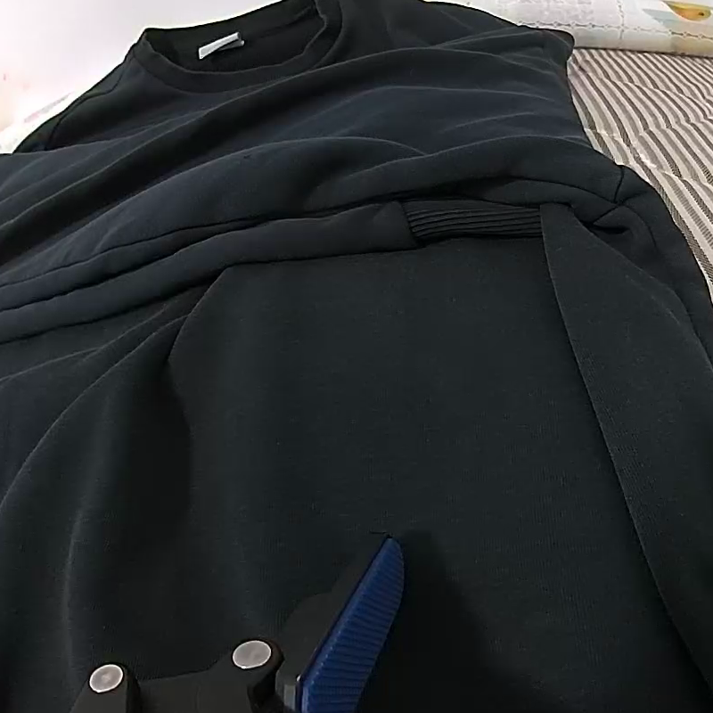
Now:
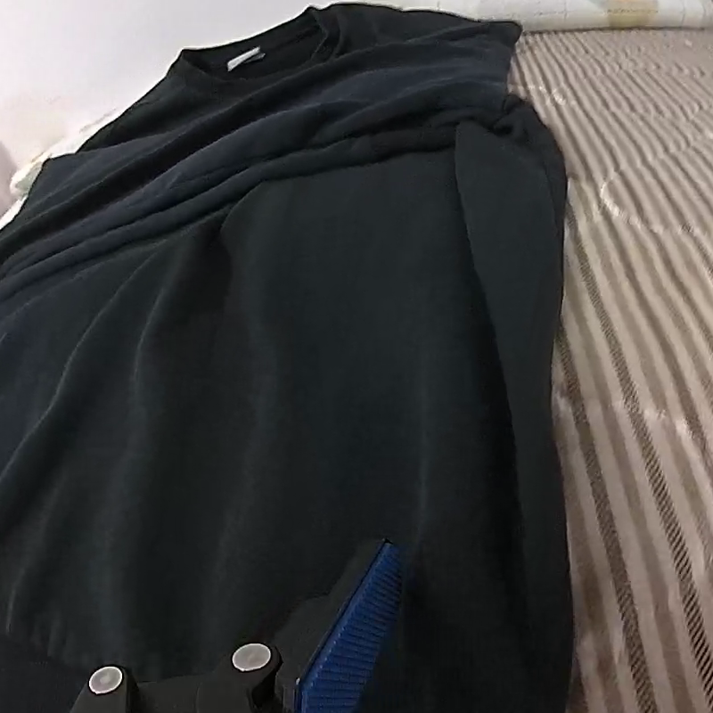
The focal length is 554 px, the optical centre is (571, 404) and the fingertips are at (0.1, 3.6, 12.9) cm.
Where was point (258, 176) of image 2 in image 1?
[228, 255]
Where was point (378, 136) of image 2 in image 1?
[413, 206]
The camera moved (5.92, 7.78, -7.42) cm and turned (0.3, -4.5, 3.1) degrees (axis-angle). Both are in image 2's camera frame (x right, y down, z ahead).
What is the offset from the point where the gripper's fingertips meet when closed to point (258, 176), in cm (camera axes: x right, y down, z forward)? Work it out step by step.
Match in image 1: (228, 255)
Lens distortion: too large to triangulate
Depth by eye ≈ 24.6 cm
Right of the camera ≈ -16.9 cm
Down from the camera ≈ -12.4 cm
From the fingertips = (right, down, depth) - fingertips = (-16.9, -12.4, 24.6) - (0.1, 3.6, 12.9) = (-17.0, -16.0, 11.7) cm
Between the fingers? no
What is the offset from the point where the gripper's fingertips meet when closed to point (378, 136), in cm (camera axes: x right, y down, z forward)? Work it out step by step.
Match in image 1: (413, 206)
Lens distortion: too large to triangulate
Depth by eye ≈ 25.8 cm
Right of the camera ≈ -10.3 cm
Down from the camera ≈ -14.3 cm
From the fingertips = (right, down, depth) - fingertips = (-10.3, -14.3, 25.8) - (0.1, 3.6, 12.9) = (-10.4, -17.9, 12.9) cm
Between the fingers? no
